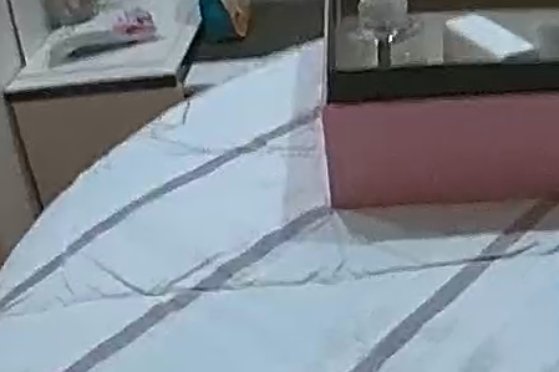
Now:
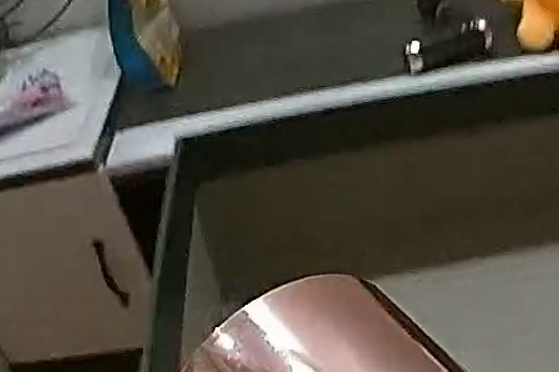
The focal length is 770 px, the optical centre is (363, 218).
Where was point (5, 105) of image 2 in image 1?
[105, 27]
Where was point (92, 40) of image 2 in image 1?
out of view
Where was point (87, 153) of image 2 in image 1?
[172, 72]
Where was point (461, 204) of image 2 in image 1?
out of view
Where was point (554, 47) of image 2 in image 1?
hidden
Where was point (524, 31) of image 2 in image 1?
hidden
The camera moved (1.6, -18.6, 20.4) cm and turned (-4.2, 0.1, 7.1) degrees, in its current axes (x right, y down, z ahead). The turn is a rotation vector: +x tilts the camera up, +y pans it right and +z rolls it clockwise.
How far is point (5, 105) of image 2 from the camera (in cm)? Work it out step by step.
Match in image 1: (105, 27)
Lens distortion: too large to triangulate
Depth by eye ≈ 92.5 cm
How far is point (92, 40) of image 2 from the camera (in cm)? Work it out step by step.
Match in image 1: out of view, so can't triangulate
Depth by eye ≈ 111.4 cm
